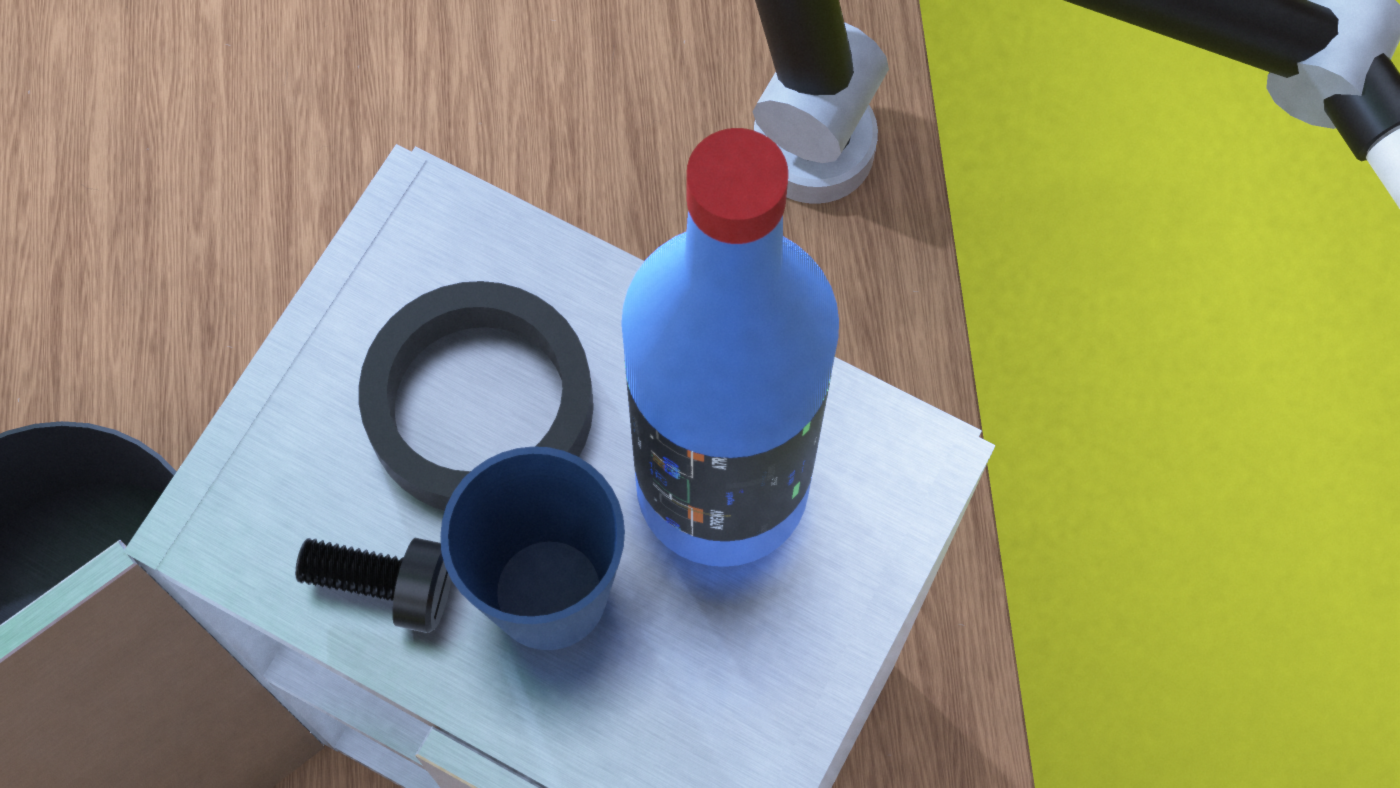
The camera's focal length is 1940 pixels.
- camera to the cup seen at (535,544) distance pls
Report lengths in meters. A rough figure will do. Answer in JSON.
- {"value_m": 0.8}
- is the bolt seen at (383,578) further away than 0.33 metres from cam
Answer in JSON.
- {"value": true}
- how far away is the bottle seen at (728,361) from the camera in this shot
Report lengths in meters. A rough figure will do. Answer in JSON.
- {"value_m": 0.6}
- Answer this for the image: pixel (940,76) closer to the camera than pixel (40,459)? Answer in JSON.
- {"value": false}
